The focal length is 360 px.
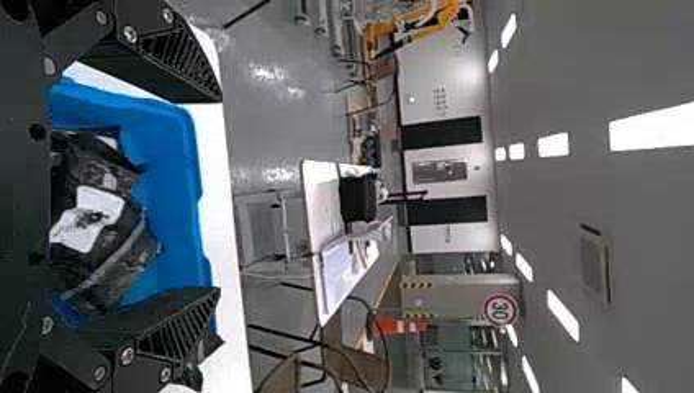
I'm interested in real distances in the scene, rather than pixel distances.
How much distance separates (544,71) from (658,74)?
8.311 feet

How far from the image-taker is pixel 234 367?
2.153 ft

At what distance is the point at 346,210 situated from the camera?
1.599m

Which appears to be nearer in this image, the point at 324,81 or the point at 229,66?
the point at 229,66

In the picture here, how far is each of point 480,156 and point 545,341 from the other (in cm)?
417.3

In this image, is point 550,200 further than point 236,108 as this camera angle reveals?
Yes

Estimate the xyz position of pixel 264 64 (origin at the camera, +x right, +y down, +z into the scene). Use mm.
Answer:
(-642, -1002, 2719)

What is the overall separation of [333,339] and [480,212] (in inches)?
275.55

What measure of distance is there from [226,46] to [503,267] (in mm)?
8000

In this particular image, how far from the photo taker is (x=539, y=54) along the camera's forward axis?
16.332 feet

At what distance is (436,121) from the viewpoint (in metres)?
8.439

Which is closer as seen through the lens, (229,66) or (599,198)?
(229,66)

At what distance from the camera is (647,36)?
2600mm

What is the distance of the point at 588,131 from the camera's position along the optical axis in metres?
3.648

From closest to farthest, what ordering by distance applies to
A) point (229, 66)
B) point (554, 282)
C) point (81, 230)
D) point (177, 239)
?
point (81, 230) < point (177, 239) < point (229, 66) < point (554, 282)

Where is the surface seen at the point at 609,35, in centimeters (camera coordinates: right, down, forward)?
(231.6, -141.4, 310.4)

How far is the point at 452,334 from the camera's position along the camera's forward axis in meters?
8.801

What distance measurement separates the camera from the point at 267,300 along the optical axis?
2356mm

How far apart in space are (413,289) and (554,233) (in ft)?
10.638

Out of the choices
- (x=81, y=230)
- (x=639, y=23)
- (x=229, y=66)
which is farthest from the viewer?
(x=639, y=23)

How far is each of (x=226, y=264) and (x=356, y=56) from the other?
510.6cm

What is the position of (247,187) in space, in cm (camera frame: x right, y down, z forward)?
(-65.4, -4.8, 232.5)

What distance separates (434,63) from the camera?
841.0 cm
